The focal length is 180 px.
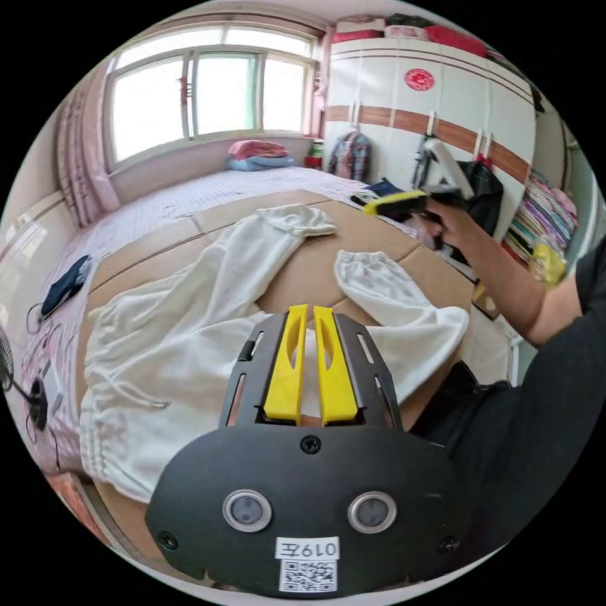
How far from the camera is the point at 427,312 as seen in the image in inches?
13.78

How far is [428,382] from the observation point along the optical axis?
280 mm

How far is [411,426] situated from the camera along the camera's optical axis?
23.3 cm

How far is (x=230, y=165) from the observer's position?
1.573m

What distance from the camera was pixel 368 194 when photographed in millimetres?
826

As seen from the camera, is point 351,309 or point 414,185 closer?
point 351,309

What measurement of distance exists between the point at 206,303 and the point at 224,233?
0.304 m

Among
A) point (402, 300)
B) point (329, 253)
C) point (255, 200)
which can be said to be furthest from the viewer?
point (255, 200)

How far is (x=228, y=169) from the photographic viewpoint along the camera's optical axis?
165.1 cm

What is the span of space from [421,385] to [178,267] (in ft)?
2.098

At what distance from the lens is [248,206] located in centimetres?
71.2

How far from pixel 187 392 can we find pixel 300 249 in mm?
437

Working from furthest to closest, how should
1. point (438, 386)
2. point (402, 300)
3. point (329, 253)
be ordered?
1. point (329, 253)
2. point (402, 300)
3. point (438, 386)

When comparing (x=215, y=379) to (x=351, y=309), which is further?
(x=351, y=309)

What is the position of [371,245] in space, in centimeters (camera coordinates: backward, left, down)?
(-54.8, -21.3, -20.4)

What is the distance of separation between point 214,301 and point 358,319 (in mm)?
296

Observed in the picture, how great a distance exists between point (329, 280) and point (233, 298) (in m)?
0.221

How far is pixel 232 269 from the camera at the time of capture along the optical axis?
0.403m

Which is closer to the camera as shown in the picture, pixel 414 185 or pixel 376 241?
pixel 376 241

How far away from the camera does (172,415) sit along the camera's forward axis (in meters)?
0.188

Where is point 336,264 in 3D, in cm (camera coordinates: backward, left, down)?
(-44.2, -7.5, -10.9)

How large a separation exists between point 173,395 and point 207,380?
64 millimetres

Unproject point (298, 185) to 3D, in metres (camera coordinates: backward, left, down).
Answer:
(-1.116, 0.065, -0.881)
